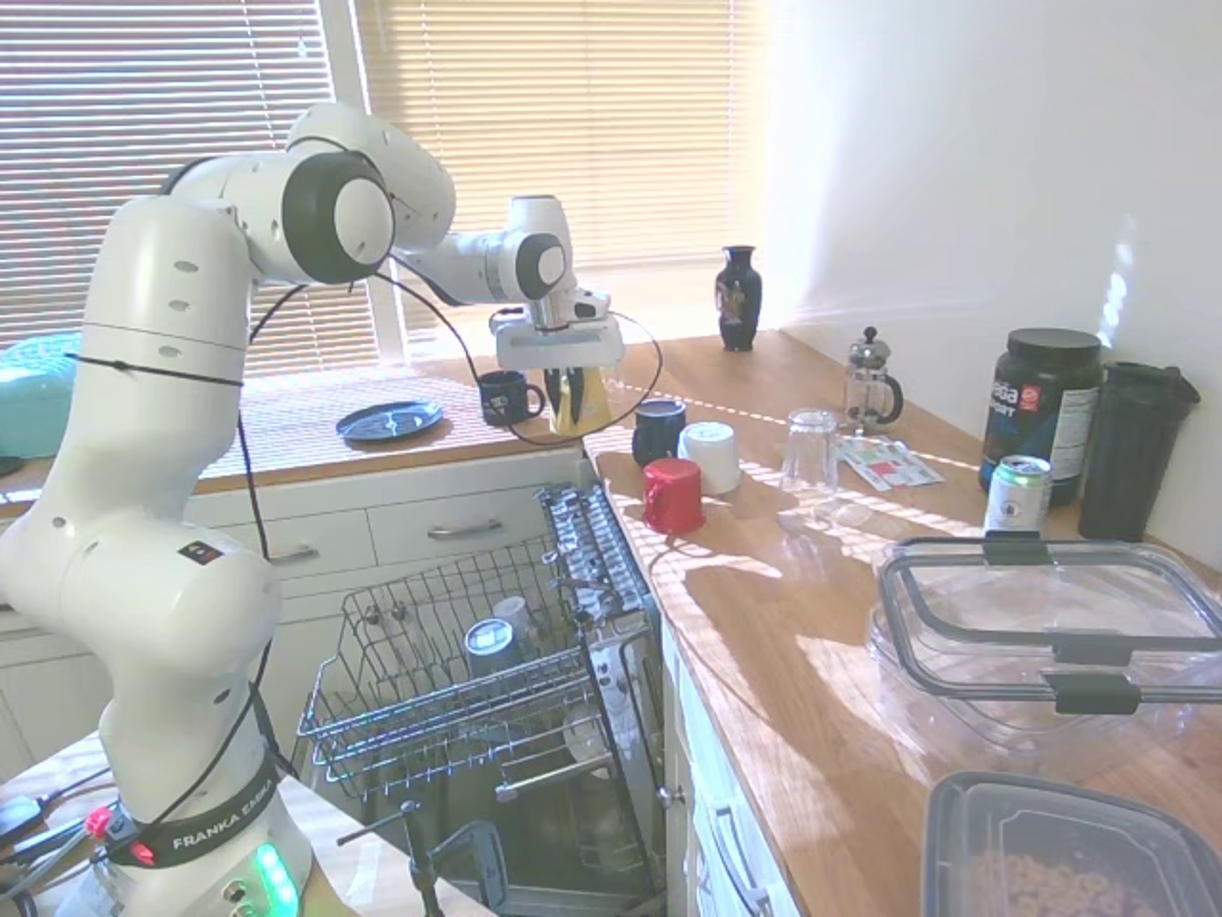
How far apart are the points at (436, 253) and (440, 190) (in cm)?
21.3
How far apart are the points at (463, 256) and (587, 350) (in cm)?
23.4
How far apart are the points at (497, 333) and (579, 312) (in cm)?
14.3
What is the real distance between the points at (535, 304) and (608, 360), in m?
0.136
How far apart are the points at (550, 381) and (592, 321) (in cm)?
13.0
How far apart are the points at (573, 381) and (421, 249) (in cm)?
39.3
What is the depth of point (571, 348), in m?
1.129
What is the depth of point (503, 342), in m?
1.149
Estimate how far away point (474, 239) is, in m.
0.995
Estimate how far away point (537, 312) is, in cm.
108.6
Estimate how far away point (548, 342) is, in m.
1.133
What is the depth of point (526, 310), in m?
1.100
